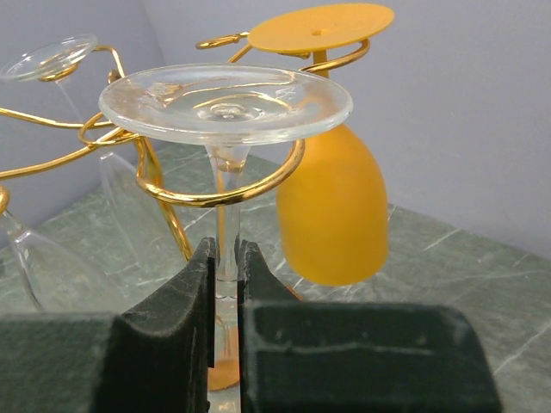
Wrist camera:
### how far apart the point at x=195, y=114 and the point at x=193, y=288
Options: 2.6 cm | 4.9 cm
4.9 cm

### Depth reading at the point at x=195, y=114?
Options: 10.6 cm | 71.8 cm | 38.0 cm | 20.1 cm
10.6 cm

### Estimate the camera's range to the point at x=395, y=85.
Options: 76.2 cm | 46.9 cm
46.9 cm

